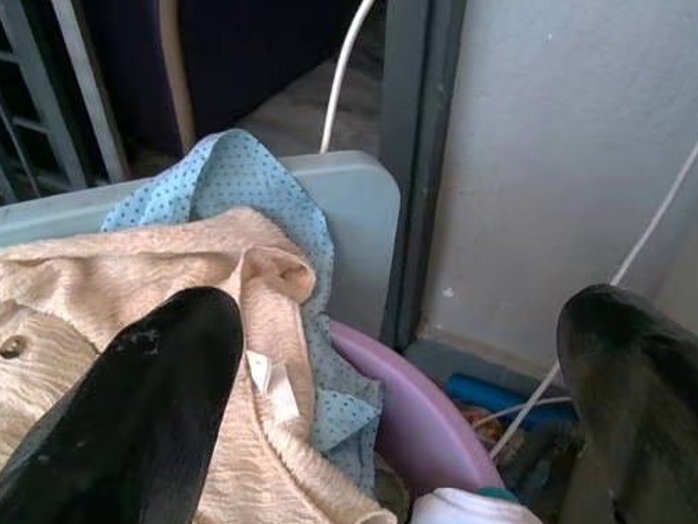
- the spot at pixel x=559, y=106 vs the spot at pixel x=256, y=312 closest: the spot at pixel x=256, y=312
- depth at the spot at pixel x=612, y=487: 8 cm
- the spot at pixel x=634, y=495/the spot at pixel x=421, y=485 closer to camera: the spot at pixel x=634, y=495
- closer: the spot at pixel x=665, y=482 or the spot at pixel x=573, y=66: the spot at pixel x=665, y=482
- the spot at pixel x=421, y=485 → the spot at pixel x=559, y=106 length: 56 cm
